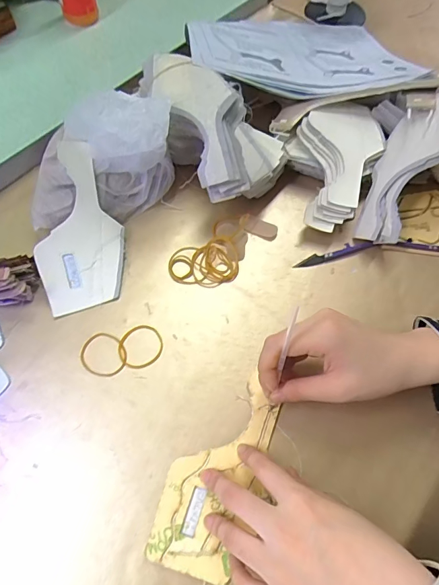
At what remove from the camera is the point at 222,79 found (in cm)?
42.4

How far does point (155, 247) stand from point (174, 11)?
0.423 m

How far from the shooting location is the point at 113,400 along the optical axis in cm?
35.9

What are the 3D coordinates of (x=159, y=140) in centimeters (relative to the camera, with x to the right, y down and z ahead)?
(-5.3, -13.4, 36.0)

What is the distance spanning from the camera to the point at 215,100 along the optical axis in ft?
1.347

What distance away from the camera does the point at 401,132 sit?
17.63 inches

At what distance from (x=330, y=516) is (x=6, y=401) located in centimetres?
27.6

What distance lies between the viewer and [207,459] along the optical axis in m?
0.335

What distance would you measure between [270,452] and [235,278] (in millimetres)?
167

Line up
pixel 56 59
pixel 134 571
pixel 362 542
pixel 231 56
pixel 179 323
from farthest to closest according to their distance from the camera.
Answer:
pixel 56 59 > pixel 231 56 > pixel 179 323 > pixel 134 571 > pixel 362 542

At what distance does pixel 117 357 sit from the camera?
1.238 ft

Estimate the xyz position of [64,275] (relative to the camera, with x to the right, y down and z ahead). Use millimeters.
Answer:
(-152, -17, 401)

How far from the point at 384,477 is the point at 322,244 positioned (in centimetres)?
23.2

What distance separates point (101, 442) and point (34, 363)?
0.096m

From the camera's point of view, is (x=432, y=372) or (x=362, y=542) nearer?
(x=362, y=542)

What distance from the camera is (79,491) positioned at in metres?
0.324

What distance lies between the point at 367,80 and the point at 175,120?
0.255m

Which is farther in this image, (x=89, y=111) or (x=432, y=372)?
(x=89, y=111)

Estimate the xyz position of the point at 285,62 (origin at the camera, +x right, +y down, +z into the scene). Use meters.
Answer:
(0.081, -0.283, 0.501)

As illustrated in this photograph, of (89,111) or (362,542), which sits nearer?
(362,542)

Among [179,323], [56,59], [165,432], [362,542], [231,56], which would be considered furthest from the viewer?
[56,59]

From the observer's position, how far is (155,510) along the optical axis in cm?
32.0

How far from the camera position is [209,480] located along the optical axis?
31.9 centimetres
